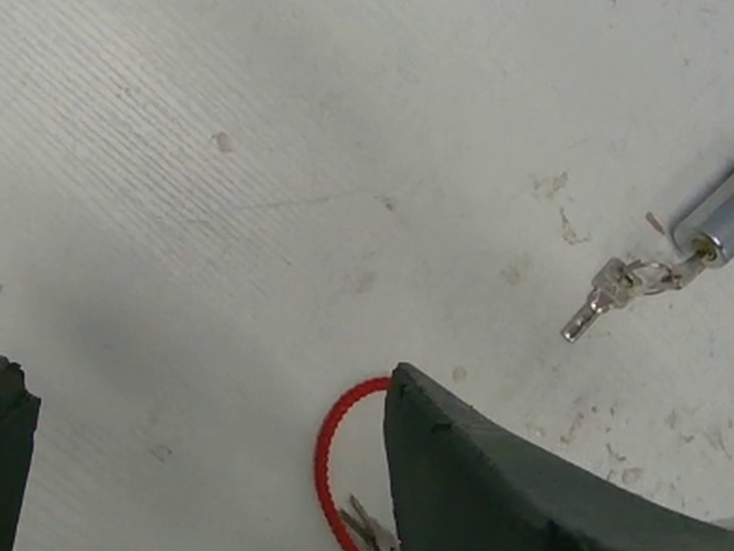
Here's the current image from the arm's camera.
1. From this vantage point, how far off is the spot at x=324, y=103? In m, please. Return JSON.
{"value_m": 0.314}
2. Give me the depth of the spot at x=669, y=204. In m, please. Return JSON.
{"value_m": 0.377}
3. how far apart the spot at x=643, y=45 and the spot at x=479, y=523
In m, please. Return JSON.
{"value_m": 0.316}
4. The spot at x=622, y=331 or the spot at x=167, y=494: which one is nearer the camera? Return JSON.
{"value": "spot at x=167, y=494"}
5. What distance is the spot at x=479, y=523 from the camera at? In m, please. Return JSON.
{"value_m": 0.093}
